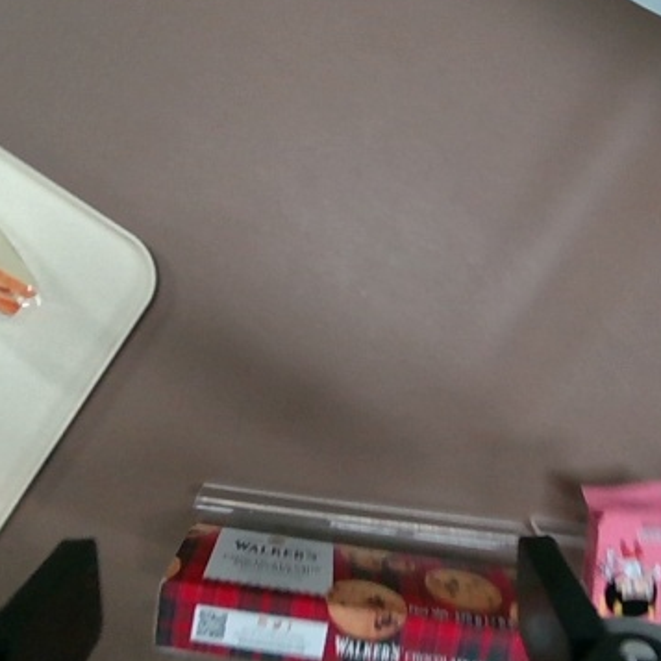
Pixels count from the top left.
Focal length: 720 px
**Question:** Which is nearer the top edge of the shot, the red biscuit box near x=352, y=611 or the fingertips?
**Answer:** The fingertips are closer to the top edge than the red biscuit box near x=352, y=611.

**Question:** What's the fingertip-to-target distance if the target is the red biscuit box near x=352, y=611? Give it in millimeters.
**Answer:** Looks like 261 mm.

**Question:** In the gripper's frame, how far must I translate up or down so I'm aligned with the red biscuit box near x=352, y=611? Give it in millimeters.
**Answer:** Go 147 mm down.

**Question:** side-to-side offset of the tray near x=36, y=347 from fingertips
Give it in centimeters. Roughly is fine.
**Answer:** It's 21 cm left.

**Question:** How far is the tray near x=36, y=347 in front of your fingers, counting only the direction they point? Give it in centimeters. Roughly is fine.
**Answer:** Looks like 33 cm.

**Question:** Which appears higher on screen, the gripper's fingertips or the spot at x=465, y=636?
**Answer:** The gripper's fingertips are higher in the image.

